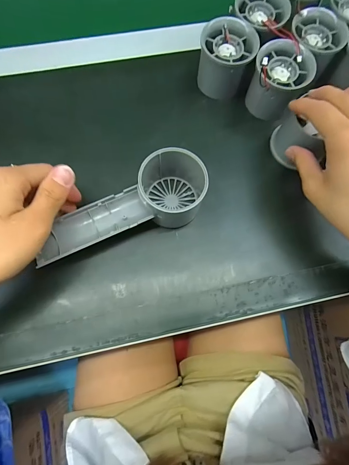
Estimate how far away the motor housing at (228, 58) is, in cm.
29.5
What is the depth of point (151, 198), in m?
0.23
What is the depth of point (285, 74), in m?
0.26
